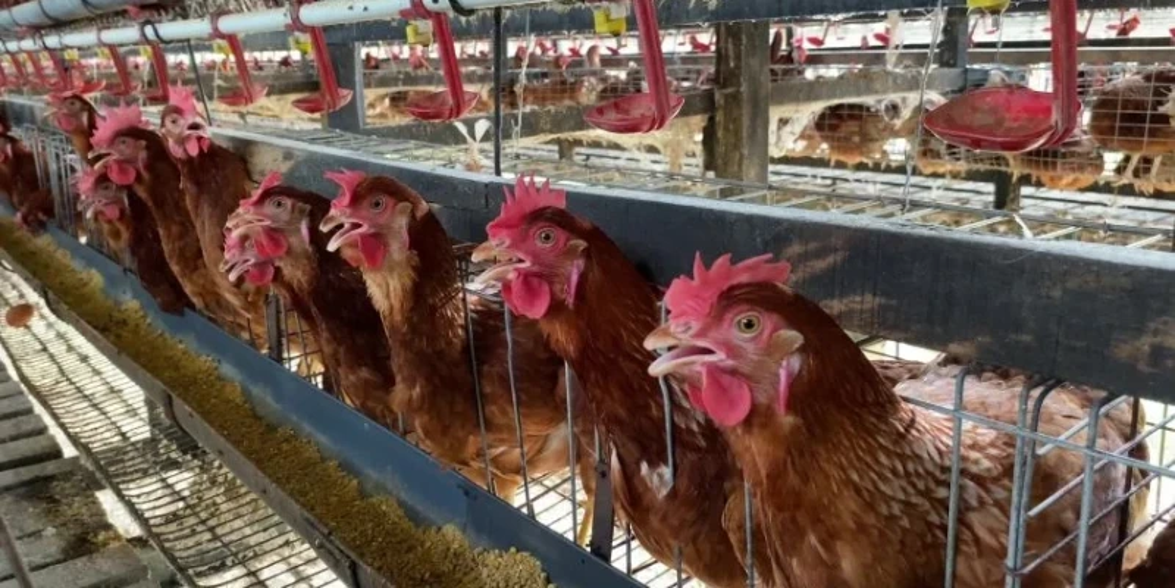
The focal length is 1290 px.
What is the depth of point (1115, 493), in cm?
63.1
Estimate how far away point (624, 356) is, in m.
0.72
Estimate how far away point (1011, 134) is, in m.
0.52
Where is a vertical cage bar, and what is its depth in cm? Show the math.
Location: (478, 388)
Opposite edges: (463, 268), (495, 494)
Apparent size = √((495 − 463)² + (494 − 268)²) = 228 px
Real size ≈ 15.3 cm
Depth = focal length × real size ÷ apparent size = 1290 × 15.3 ÷ 228 = 86.6 cm
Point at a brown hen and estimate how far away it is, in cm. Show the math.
Location: (442, 340)
Opposite edges: (342, 172), (533, 475)
Apparent size = √((533 − 342)² + (475 − 172)²) = 358 px
Real size ≈ 23.5 cm
Depth = focal length × real size ÷ apparent size = 1290 × 23.5 ÷ 358 = 84.7 cm
